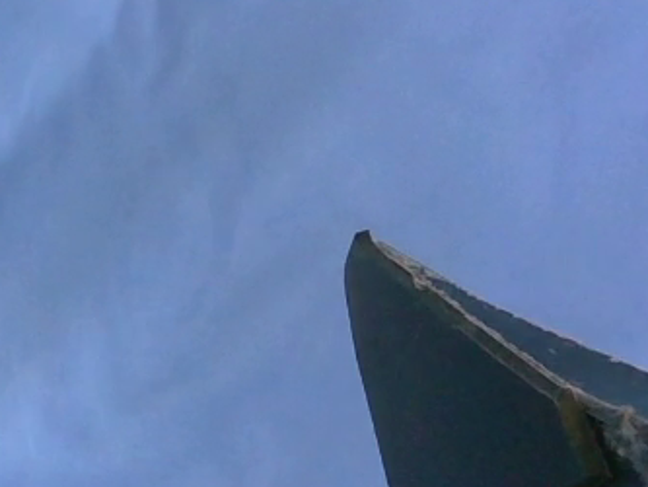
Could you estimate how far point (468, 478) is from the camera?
0.105 m

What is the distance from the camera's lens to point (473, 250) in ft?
1.036

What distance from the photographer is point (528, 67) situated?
0.996 feet

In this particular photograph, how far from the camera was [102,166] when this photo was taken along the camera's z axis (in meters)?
0.239

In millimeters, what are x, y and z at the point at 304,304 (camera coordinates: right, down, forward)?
(-8, 20, 287)

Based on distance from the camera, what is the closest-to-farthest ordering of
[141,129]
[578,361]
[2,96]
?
1. [578,361]
2. [2,96]
3. [141,129]

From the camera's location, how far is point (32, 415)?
25.0 cm

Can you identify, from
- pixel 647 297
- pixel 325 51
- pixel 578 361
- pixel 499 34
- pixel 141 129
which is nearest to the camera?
pixel 578 361

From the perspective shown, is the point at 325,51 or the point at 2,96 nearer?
the point at 2,96

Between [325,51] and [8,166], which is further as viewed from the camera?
[325,51]

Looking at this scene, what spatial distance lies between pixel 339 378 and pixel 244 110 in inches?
4.02

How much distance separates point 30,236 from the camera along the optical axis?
0.233m

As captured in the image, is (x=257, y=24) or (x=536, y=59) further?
(x=536, y=59)

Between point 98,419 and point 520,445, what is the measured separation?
7.67 inches

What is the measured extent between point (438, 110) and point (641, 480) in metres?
0.227

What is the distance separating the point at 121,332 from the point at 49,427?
0.121 feet

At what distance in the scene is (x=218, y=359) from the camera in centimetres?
27.7

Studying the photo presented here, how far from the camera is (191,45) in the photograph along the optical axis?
242mm

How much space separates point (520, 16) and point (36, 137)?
0.547ft

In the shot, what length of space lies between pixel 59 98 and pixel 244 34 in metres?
0.059

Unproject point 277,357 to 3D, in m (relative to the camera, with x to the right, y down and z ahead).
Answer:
(-0.017, 0.038, 0.288)

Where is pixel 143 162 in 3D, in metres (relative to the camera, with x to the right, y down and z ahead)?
(-0.053, -0.024, 0.245)

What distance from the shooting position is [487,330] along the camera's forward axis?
108mm
